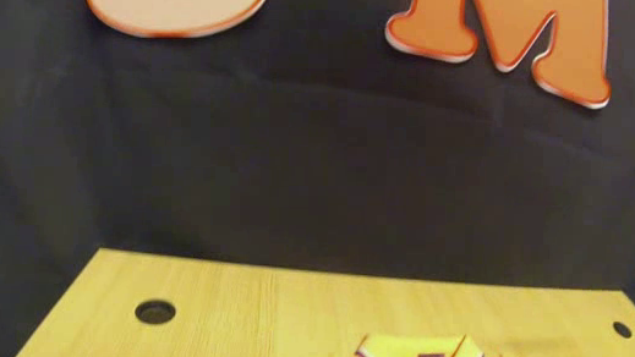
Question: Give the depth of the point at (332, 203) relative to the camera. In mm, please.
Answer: Roughly 616 mm.

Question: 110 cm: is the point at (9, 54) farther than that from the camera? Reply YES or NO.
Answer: NO

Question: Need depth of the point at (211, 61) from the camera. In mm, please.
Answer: Its depth is about 523 mm.

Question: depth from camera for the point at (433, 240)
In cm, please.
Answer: Around 65.2 cm.

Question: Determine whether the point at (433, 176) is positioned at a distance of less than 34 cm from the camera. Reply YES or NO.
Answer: NO

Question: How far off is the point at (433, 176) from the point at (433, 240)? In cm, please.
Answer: It comes to 13.1 cm.

